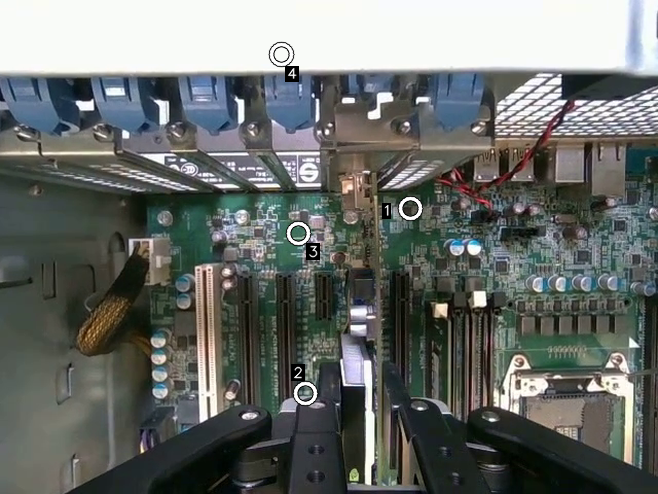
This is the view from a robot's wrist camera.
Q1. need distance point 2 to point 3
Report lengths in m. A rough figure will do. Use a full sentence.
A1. A string stretched from point 2 to point 3 would measure 0.09 m.

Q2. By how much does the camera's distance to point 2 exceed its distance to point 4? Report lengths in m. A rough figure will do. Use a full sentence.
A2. Seen from the camera, point 2 lies further off than point 4 by about 0.16 m.

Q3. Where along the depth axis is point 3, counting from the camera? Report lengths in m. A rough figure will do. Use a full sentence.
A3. Point 3 lies at roughly 0.22 m from the camera.

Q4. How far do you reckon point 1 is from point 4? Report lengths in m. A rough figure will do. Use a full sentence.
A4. The actual distance between point 1 and point 4 is close to 0.16 m.

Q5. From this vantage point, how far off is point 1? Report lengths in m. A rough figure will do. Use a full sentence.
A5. Looking through the camera, point 1 is about 0.22 m away.

